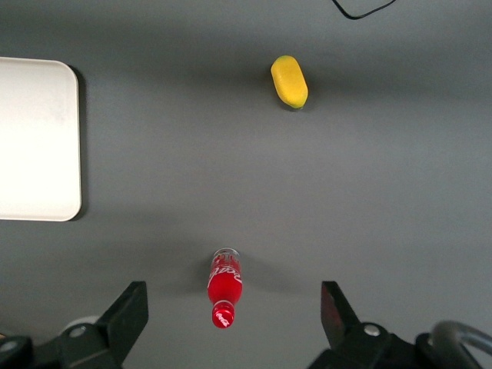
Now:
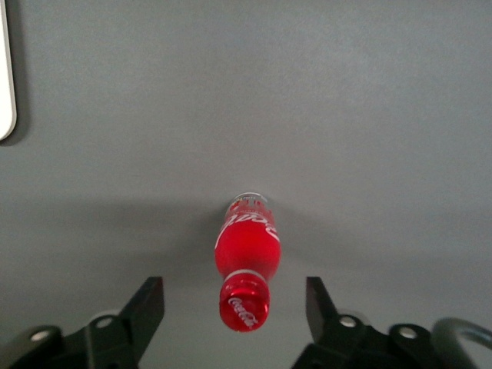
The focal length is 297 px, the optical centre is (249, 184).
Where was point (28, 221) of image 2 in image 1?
[83, 267]
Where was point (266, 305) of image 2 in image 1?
[232, 316]
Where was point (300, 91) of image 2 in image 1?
[255, 188]
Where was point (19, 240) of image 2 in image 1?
[76, 279]
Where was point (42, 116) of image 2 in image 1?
[96, 203]
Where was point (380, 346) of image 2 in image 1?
on the gripper
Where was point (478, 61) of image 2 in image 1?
[357, 171]
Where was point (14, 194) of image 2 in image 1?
[75, 251]
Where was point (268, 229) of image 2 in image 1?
[235, 276]
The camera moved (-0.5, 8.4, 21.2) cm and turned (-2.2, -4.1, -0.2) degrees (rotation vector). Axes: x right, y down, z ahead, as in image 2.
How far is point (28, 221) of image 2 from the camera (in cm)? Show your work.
Same point in image 1: (83, 267)
Lens distortion: small
Without the rotation = (83, 267) rotated by (2.2, 4.1, 0.2) degrees = (111, 252)
Disparity in x = 111 - 28 = 83 px
Pixels from centre = 111 - 249 = -138 px
Depth = (focal length × move right - pixels from centre × move ahead) / disparity = (297 × (-0.5) - (-138) × 21.2) / 83 = (-148.5 - (-2925.6)) / 83 = 2777.1 / 83 = 33.5 cm
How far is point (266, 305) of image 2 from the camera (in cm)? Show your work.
Same point in image 1: (232, 316)
Lens distortion: small
Without the rotation = (232, 316) rotated by (2.2, 4.1, 0.2) degrees = (253, 302)
Disparity in x = 253 - 266 = -13 px
Pixels from centre = 253 - 249 = 4 px
Depth = (focal length × move right - pixels from centre × move ahead) / disparity = (297 × (-0.5) - 4 × 21.2) / (-13) = (-148.5 - 84.8) / (-13) = -233.3 / (-13) = 17.9 cm
